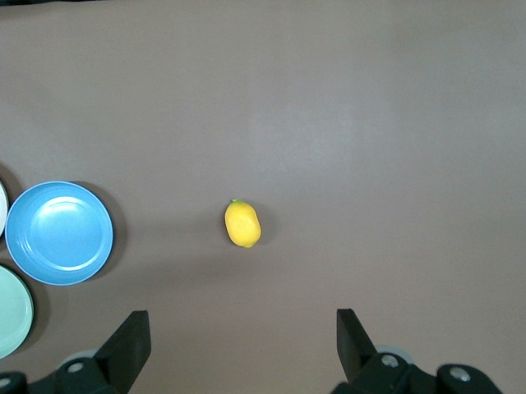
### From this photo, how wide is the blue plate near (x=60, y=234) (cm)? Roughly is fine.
The blue plate near (x=60, y=234) has a width of 19 cm.

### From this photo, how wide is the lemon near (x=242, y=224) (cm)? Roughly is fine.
The lemon near (x=242, y=224) has a width of 6 cm.

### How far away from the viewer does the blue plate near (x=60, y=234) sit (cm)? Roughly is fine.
The blue plate near (x=60, y=234) is at a depth of 60 cm.

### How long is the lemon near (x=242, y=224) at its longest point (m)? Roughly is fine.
The longest measurement of the lemon near (x=242, y=224) is around 0.09 m.

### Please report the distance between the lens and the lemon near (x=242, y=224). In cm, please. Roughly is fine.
The estimated depth of the lemon near (x=242, y=224) from the camera is 57 cm.

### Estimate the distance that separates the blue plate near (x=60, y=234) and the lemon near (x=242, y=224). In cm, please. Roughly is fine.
The estimated distance from the lemon near (x=242, y=224) to the blue plate near (x=60, y=234) is 35 cm.

